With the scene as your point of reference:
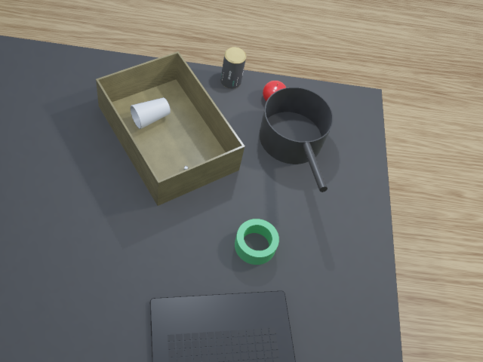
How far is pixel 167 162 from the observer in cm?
171.6

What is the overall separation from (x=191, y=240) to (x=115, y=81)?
0.518 metres

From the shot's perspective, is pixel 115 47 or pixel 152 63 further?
pixel 115 47

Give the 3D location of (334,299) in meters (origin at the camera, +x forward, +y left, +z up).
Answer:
(1.567, -0.241, -0.305)

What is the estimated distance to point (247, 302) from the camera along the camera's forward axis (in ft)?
4.976

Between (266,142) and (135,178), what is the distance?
0.389 m

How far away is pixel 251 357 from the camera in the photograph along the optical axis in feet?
4.738

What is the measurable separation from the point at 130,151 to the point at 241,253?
1.378 ft

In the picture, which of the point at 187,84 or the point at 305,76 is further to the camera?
the point at 305,76

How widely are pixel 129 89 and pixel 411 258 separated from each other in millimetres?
1334

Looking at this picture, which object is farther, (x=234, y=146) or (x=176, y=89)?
(x=176, y=89)

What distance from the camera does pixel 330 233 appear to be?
1.668 metres

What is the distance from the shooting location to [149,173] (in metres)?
1.577

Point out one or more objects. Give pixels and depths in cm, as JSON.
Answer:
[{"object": "cup", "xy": [149, 111], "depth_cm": 172.4}, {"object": "pot", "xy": [296, 124], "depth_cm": 185.1}]

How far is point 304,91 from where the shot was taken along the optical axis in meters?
1.790

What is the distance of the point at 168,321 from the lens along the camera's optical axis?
1465 mm

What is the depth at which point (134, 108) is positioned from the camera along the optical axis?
171.2 centimetres

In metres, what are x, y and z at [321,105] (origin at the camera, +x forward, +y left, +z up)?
(1.791, -0.235, 0.224)
